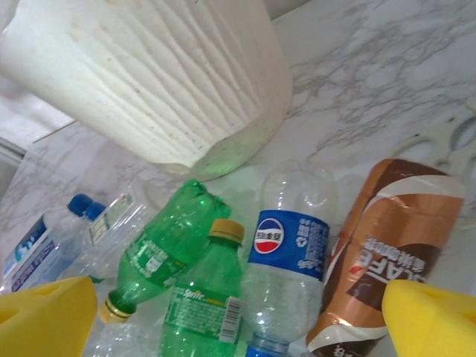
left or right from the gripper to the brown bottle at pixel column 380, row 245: Right.
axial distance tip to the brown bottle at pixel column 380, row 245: 71 mm.
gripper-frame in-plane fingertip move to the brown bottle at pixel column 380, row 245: Right by 82 mm and down by 34 mm.
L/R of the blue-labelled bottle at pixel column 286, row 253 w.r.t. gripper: Right.
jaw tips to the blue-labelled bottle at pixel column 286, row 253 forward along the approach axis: 93 mm.
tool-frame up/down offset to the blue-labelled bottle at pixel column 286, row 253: Down by 58 mm.
